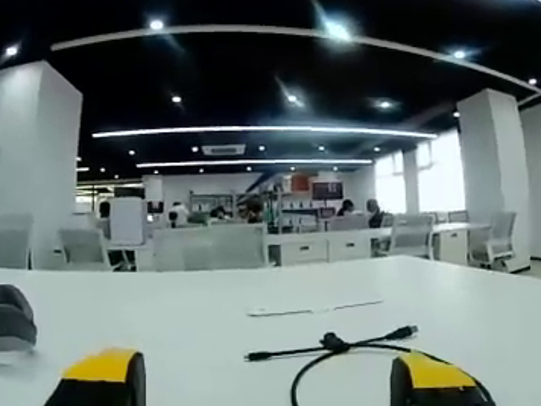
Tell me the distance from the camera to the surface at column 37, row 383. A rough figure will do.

0.3 m

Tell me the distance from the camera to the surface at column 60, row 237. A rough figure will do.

2.3 m

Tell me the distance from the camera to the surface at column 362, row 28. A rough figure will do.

3.0 m

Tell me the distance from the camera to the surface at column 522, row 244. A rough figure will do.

3.6 m

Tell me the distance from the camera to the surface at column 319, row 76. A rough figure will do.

4.3 m

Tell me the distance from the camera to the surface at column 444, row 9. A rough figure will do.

2.5 m

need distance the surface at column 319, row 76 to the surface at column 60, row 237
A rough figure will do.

3.8 m

